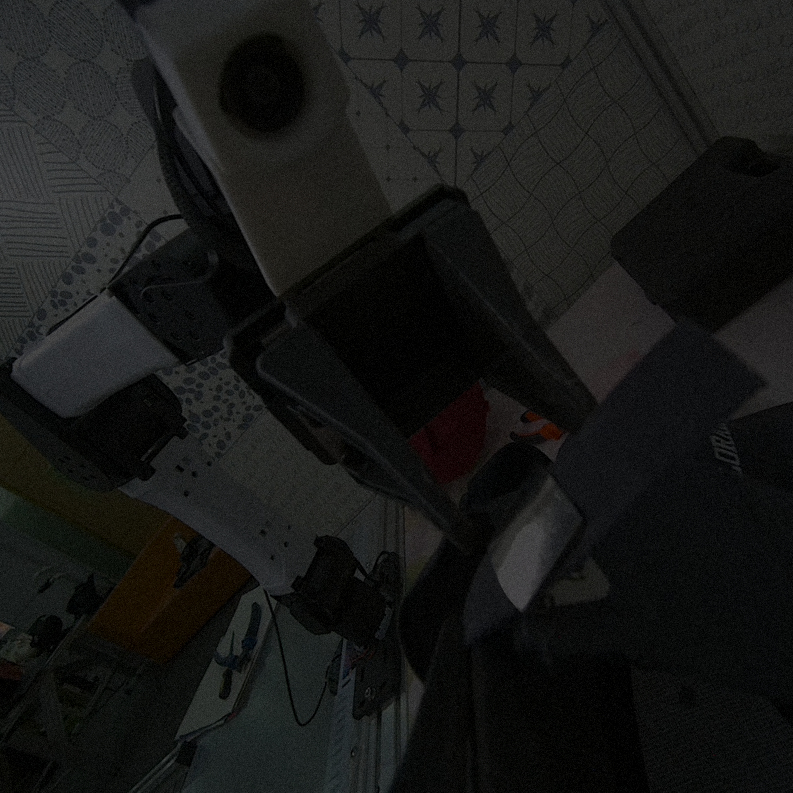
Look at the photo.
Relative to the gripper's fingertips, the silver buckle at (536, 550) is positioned 1.3 cm right, 2.8 cm up and 0.3 cm back.
